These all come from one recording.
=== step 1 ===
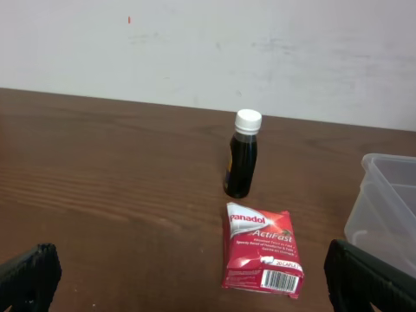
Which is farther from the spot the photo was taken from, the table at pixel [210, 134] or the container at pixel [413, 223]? The table
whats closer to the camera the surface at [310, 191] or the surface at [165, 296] The surface at [165, 296]
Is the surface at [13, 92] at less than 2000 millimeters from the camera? Yes
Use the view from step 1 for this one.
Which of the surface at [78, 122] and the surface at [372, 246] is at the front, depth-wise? The surface at [372, 246]
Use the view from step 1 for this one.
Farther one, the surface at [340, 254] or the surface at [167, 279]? The surface at [167, 279]
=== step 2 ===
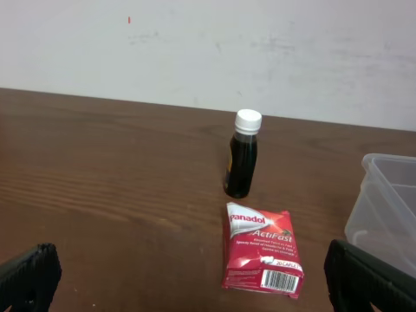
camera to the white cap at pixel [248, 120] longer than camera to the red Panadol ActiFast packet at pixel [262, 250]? Yes
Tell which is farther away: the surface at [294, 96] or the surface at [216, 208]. The surface at [294, 96]
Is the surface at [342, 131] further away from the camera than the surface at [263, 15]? Yes
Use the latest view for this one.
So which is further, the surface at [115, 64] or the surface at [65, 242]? The surface at [115, 64]
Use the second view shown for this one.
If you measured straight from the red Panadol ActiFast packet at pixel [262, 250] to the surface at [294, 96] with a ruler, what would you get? Roughly 388 millimeters
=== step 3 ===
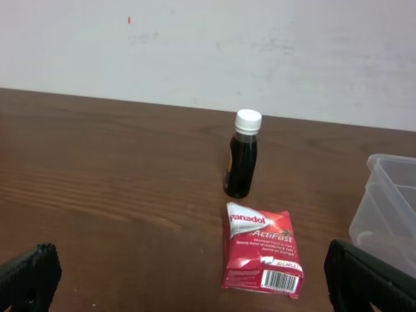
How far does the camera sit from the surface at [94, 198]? Roughly 348 millimeters
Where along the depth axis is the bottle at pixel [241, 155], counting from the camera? Roughly 341 millimeters
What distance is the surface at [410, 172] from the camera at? Roughly 292 millimeters
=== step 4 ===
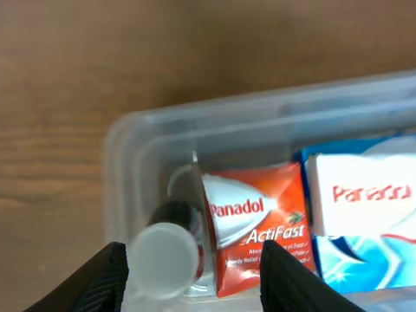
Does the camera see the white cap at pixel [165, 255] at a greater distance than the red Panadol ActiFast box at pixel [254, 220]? No
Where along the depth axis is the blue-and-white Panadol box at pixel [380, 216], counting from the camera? Roughly 183 millimeters
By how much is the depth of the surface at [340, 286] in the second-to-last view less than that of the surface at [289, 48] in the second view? 443 millimeters
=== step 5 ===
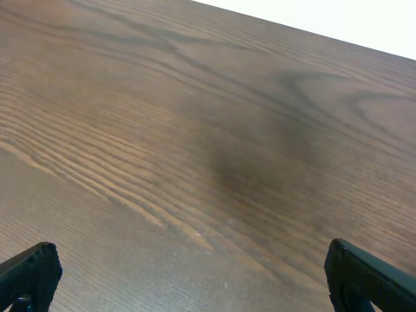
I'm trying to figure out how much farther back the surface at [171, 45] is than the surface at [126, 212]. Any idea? Roughly 100 millimeters
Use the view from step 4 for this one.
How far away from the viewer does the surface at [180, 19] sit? Roughly 264 millimeters
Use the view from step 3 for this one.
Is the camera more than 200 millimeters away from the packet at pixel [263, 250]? Yes
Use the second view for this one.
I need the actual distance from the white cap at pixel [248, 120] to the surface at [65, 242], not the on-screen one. Roughly 240 millimeters
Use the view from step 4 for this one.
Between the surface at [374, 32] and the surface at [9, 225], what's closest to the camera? The surface at [9, 225]
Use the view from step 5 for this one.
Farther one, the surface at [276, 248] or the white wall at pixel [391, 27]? The white wall at pixel [391, 27]
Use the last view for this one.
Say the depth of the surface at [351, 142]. Roughly 362 millimeters
